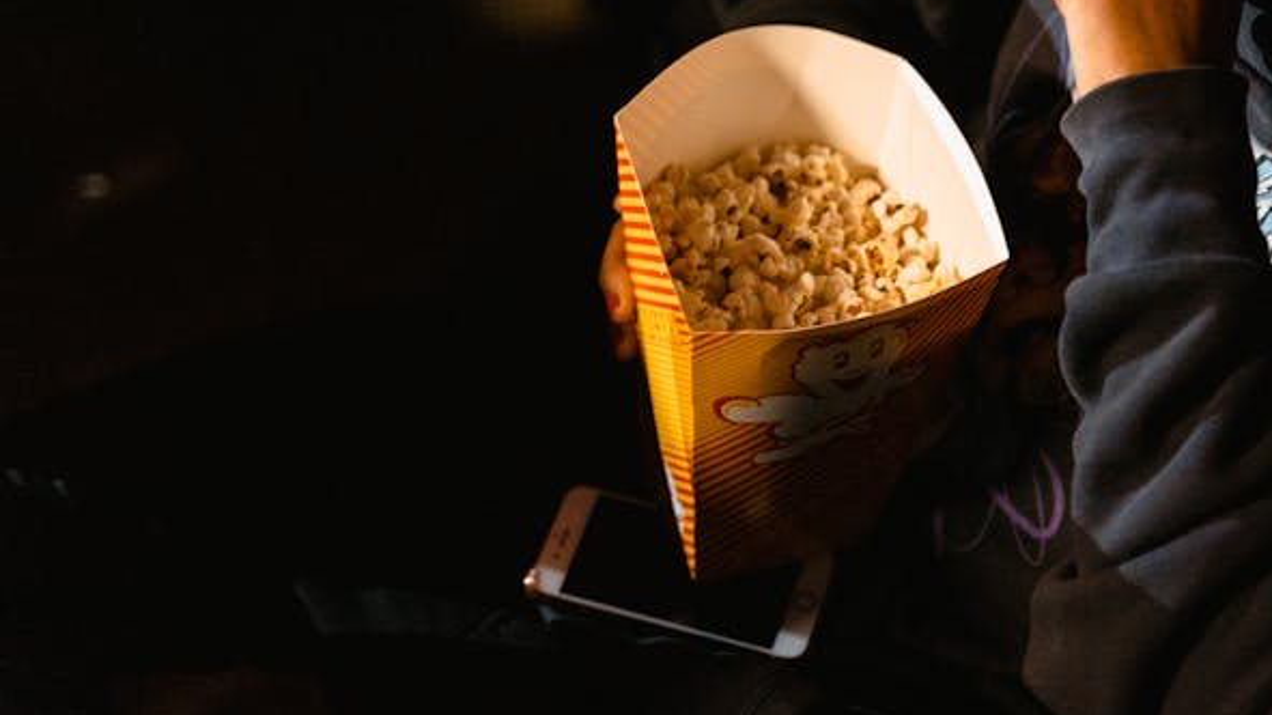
depth of the surface at x=1268, y=386
Roughly is fine. Use a full sentence.
From the look of it, the surface at x=1268, y=386 is 27 inches from the camera.

Tell me the distance from the camera to the smartphone at x=661, y=584. Roughly is fine. Use a full sentence.
The range from the camera to the smartphone at x=661, y=584 is 33 inches.

How far into the scene is the surface at x=567, y=41, counting from the camera? Roughly is fine. Use a full sentence.
Along the camera's viewing axis, the surface at x=567, y=41 is 33 inches out.

What's the distance to the popcorn box at x=818, y=384 from the camera position? Roughly is fine. Use a full sentence.
The distance between the camera and the popcorn box at x=818, y=384 comes out to 26 inches.

What depth does the camera see the surface at x=455, y=108 at? Roughly is fine. Use a full sentence.
From the viewpoint of this photo, the surface at x=455, y=108 is 31 inches away.

How far into the scene is the surface at x=470, y=184, counting from the camera? Roughly is fine. Use a full sentence.
The scene depth at the surface at x=470, y=184 is 31 inches.

